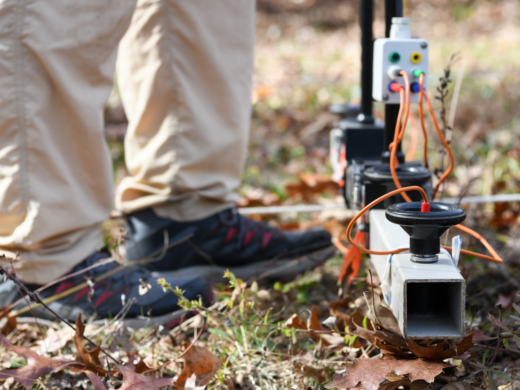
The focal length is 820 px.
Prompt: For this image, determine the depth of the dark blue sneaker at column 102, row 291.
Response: Estimated at 42 inches.

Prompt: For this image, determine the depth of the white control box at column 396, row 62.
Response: Estimated at 38 inches.

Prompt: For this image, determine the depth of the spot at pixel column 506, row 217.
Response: Estimated at 54 inches.

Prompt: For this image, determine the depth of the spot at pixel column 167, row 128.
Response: Estimated at 46 inches.

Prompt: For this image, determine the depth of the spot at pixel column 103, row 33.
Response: Estimated at 39 inches.

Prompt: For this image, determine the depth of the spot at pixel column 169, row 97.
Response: Estimated at 46 inches.

